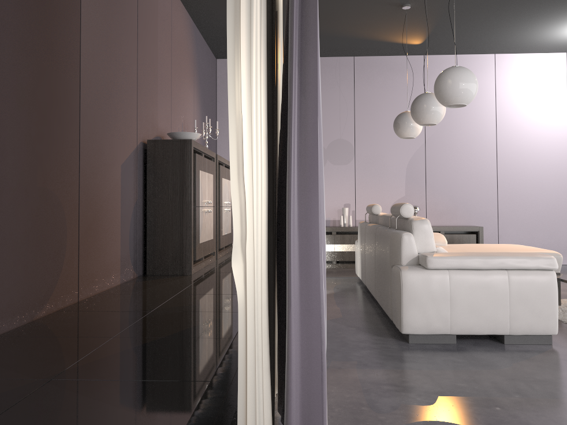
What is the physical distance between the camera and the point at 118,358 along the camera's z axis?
5.99ft

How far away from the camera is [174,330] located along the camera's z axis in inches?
88.5

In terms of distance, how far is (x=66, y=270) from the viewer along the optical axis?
2.78 m

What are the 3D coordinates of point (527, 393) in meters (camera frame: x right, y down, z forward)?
(1.08, 0.80, 2.31)

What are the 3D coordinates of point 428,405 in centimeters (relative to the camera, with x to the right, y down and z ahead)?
(61, 81, 217)

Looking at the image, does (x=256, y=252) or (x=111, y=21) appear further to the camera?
(x=111, y=21)

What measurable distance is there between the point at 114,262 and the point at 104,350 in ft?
5.35

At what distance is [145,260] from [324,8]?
10.9ft

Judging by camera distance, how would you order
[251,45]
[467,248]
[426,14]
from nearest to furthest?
[251,45], [467,248], [426,14]

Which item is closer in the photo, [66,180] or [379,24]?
[66,180]

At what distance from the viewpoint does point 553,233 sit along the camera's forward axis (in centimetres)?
720

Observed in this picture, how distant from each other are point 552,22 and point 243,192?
6205mm

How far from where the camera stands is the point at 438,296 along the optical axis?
309 cm

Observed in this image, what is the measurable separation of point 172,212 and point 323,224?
248cm

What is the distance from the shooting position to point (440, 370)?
263 centimetres

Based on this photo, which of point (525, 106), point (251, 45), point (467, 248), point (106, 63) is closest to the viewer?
point (251, 45)

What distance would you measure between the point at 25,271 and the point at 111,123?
4.43ft

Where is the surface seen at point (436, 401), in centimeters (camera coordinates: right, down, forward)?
(65, 81, 222)

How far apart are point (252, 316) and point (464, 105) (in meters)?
3.03

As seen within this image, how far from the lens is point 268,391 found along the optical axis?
1599mm

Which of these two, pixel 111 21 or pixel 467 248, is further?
pixel 467 248

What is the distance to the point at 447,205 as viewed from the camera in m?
7.26

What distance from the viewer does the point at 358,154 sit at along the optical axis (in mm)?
7308
